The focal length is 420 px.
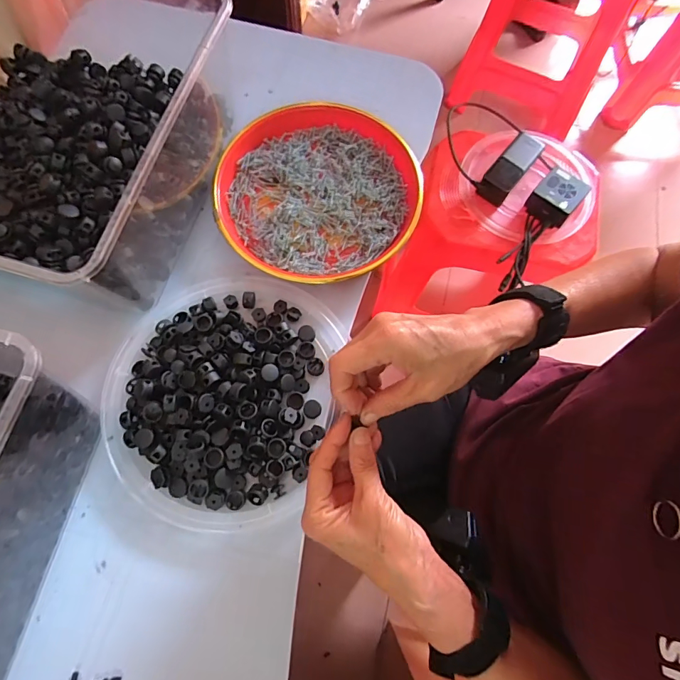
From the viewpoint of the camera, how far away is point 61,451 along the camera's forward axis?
12.68 inches

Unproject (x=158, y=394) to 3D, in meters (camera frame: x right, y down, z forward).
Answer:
(-0.169, 0.051, 0.386)

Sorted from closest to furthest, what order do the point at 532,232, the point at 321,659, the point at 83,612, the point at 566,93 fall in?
the point at 83,612 → the point at 532,232 → the point at 321,659 → the point at 566,93

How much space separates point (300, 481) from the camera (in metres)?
0.370

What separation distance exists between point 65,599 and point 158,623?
0.267 ft

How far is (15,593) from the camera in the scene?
0.998 ft

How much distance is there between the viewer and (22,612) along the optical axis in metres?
0.319

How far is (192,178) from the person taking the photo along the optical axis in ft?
1.434

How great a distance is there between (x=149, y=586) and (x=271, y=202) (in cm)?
38.8

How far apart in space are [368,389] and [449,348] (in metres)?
0.075

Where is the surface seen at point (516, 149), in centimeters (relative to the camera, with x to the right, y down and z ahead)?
(31.2, -33.8, 73.6)

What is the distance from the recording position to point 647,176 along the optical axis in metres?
1.353

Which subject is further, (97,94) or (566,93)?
(566,93)

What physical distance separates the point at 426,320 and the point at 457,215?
1.730 feet

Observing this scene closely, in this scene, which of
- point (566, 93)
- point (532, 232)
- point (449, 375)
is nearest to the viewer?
point (449, 375)

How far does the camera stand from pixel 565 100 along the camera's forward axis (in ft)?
4.416

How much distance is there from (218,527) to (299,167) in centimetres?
37.8

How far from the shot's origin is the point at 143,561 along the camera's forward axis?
1.161 ft

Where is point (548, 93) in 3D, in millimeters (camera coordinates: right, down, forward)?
(666, -786, 1323)

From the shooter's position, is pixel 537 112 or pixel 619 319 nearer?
pixel 619 319

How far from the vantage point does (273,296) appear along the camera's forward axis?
426mm

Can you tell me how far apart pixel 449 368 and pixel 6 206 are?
430 mm
